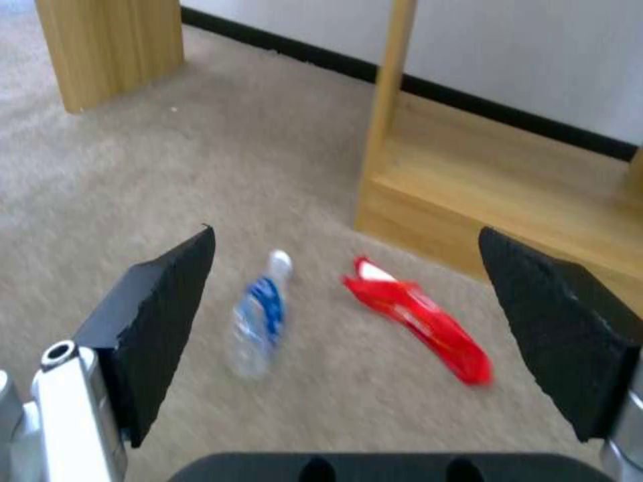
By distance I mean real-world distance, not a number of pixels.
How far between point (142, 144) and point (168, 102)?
17.0 centimetres

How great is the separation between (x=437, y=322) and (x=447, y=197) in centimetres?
16.5

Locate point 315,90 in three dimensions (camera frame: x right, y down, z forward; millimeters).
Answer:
(-20, -339, 967)

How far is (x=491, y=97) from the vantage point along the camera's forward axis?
102.2cm

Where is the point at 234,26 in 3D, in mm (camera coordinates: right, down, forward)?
(-333, -609, 1209)

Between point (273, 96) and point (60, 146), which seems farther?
point (273, 96)

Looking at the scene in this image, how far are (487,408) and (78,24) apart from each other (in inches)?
35.90

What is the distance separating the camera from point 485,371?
0.426m

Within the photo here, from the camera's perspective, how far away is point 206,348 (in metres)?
0.407

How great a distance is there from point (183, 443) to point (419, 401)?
0.278 m

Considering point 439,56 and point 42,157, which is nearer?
point 42,157

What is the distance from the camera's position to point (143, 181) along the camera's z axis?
59.5 centimetres

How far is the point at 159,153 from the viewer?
2.162 ft

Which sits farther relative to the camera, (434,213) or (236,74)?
(236,74)

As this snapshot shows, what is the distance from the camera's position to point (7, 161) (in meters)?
0.579

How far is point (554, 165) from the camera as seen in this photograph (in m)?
0.653

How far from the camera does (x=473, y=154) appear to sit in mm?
630

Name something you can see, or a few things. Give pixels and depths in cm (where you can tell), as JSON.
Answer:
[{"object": "clear bottle", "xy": [258, 314]}, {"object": "long red wrapper", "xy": [419, 317], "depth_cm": 46.3}]
